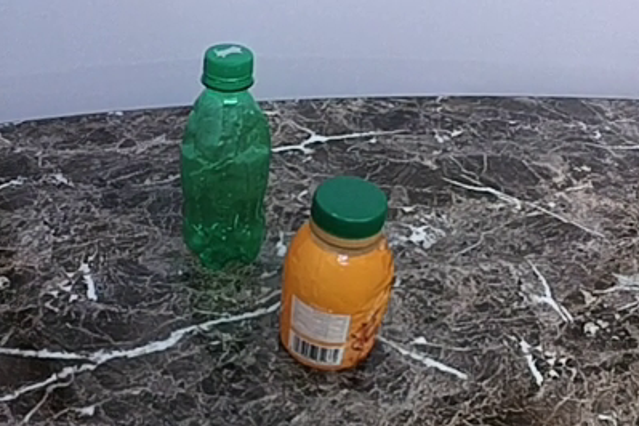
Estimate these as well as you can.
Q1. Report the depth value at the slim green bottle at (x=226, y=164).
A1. From the lens, the slim green bottle at (x=226, y=164) is about 332 millimeters away.

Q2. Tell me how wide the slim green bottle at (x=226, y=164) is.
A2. Width-wise, the slim green bottle at (x=226, y=164) comes in at 58 millimeters.

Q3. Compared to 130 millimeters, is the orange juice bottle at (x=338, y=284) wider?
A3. No

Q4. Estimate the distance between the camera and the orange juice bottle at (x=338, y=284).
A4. The orange juice bottle at (x=338, y=284) has a depth from the camera of 291 millimeters.

